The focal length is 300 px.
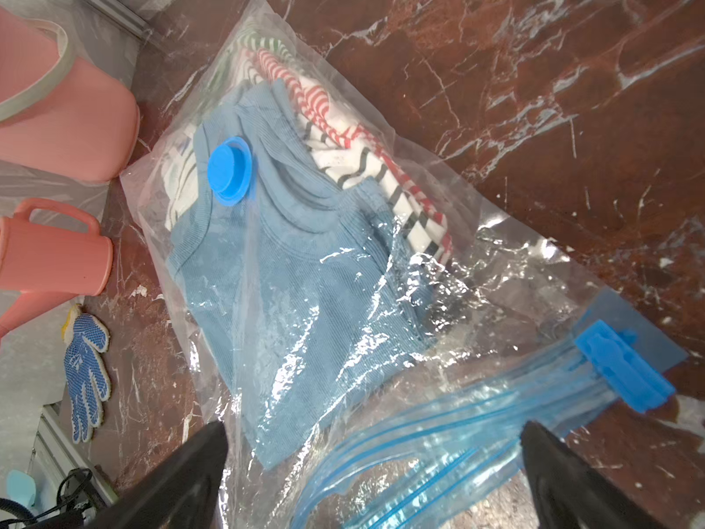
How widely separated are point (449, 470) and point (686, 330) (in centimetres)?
13.2

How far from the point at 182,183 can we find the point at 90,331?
33.0cm

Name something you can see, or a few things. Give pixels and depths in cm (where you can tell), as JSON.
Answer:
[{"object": "round valve cap", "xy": [229, 171], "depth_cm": 23.0}, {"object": "slider clip", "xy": [621, 371]}]

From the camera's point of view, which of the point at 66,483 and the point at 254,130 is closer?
the point at 254,130

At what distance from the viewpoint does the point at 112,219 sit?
21.53 inches

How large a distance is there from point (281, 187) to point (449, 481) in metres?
0.204

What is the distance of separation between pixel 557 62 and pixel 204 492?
0.250m

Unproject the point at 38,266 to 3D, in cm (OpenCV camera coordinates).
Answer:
(-44.4, 0.3, 44.9)

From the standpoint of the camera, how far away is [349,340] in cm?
18.5

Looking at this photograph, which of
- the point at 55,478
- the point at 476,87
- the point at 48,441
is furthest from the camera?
the point at 48,441

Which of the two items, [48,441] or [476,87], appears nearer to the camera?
[476,87]

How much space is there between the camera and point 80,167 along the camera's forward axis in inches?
19.59

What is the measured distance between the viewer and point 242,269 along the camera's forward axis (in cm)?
24.0

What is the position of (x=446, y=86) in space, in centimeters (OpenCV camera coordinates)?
(6.7, -11.8, 20.8)

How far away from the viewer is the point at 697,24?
13.5 cm

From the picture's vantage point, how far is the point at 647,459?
124 mm

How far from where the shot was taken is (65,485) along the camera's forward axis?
447 mm

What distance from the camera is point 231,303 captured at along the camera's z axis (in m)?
0.254
